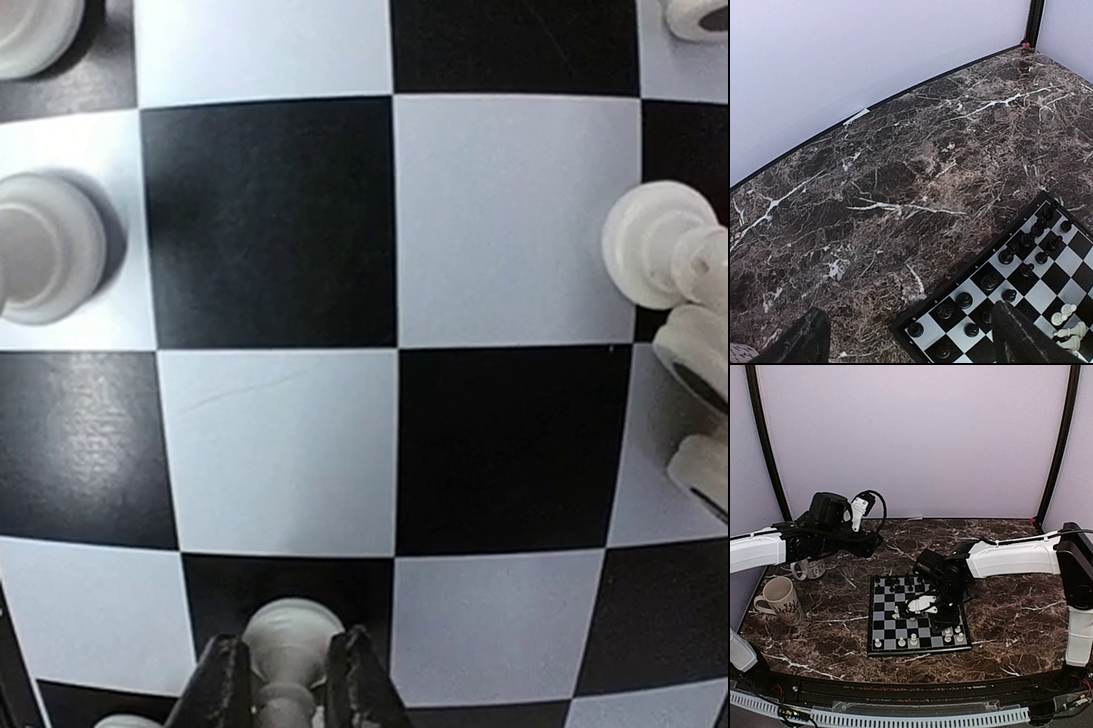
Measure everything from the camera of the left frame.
Move the end effector until it points at the white pawn at (295, 620) — how far in each direction, sideways and vertical? Use millimetres. A rough figure will do. 1 mm right / 7 mm up
